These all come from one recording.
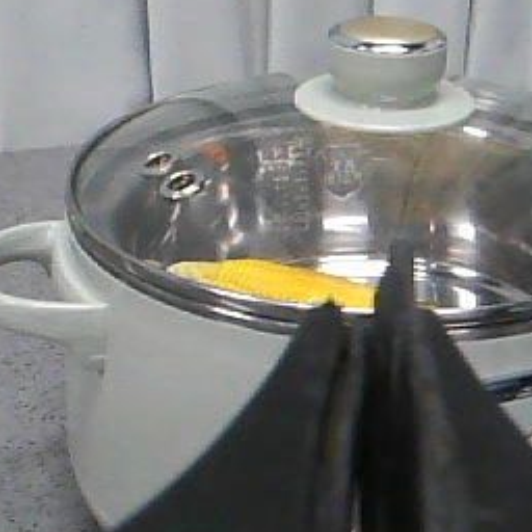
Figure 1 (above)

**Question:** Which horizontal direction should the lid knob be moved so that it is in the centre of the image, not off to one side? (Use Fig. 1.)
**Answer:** Left.

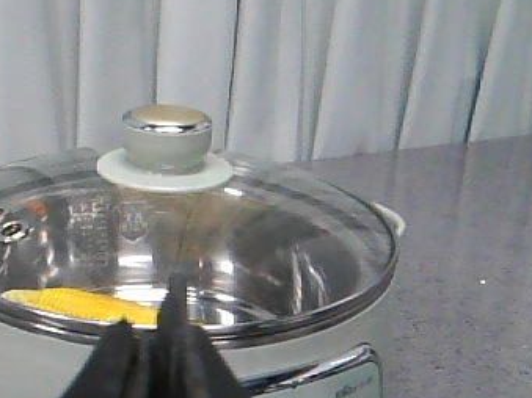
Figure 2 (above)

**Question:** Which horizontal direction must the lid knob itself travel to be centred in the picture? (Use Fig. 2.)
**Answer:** Right.

